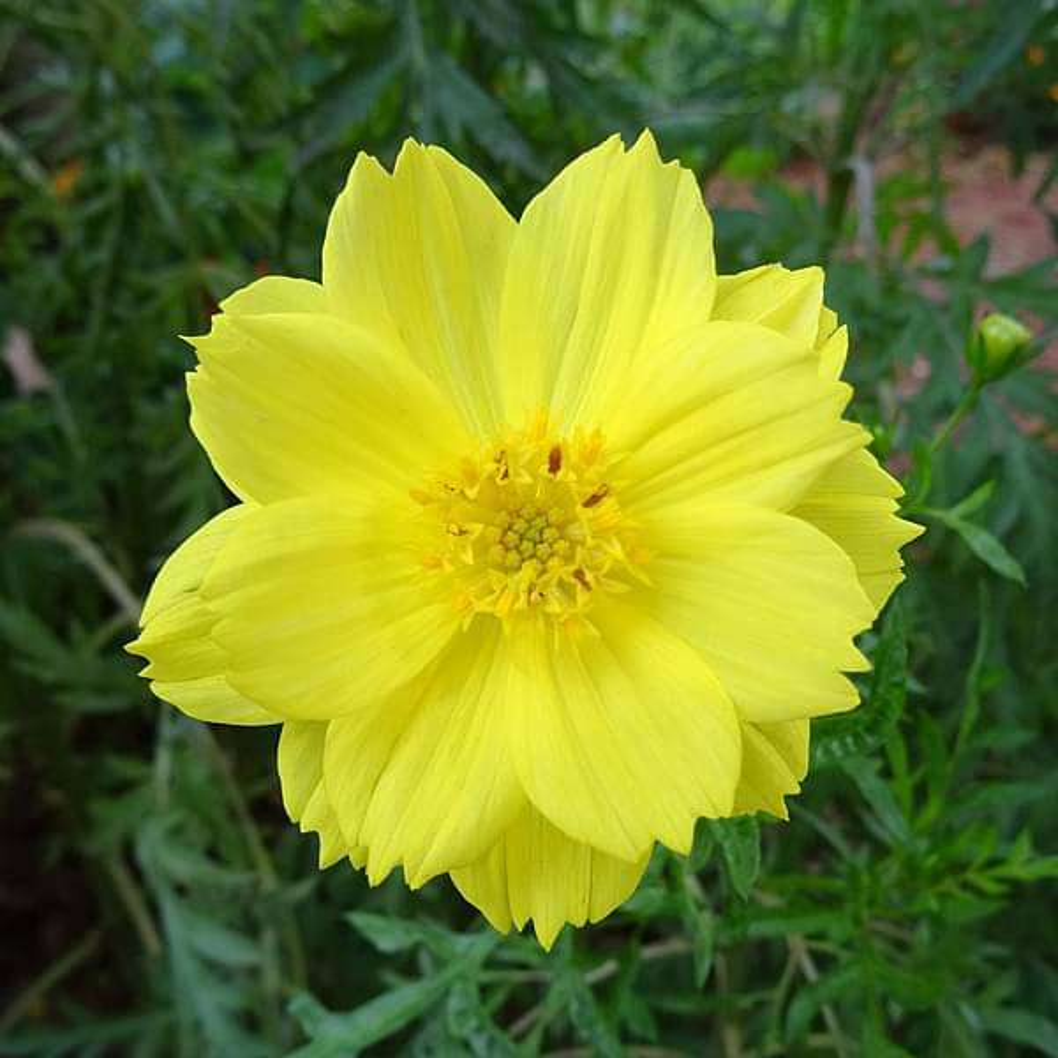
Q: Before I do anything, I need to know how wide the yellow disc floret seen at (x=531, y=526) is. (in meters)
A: 0.016 metres
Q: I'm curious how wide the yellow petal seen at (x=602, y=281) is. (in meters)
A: 0.016 metres
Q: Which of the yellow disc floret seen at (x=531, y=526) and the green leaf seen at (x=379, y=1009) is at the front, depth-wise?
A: the yellow disc floret
